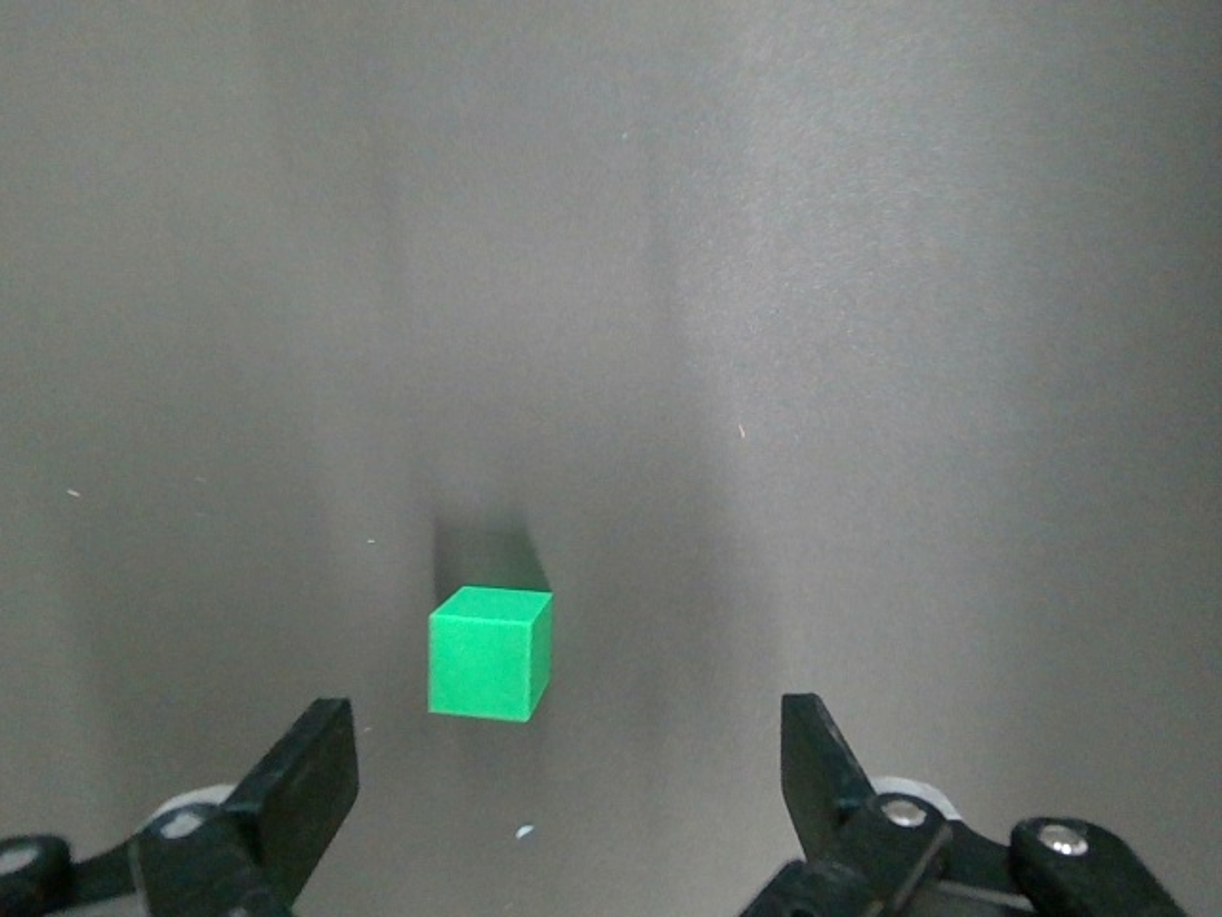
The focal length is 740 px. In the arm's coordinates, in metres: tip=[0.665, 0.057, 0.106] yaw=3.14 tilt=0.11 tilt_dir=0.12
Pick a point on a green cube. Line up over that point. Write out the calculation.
Green cube: pixel (489, 635)
Where the gripper would land: (622, 603)
Offset right in the picture ≈ -0.041 m
Offset up in the picture ≈ -0.001 m
Picture right, in the arm's axes = (cos(yaw), sin(yaw)) = (cos(3.14), sin(3.14)) = (-1.000, 0.002)
Picture up, in the arm's axes = (-sin(yaw), cos(yaw)) = (-0.002, -1.000)
Move = offset right * picture right + offset up * picture up = -0.041 * (-1.000, 0.002) + (-0.001) * (-0.002, -1.000) = (0.041, 0.001) m
New position = tip + move = (0.665, 0.057) + (0.041, 0.001) = (0.706, 0.058) m
Distance to move = sqrt(0.041^2 + 0.001^2) = 0.041 m
Already lined up (within 0.02 m)? 0.041 >= 0.02, so no
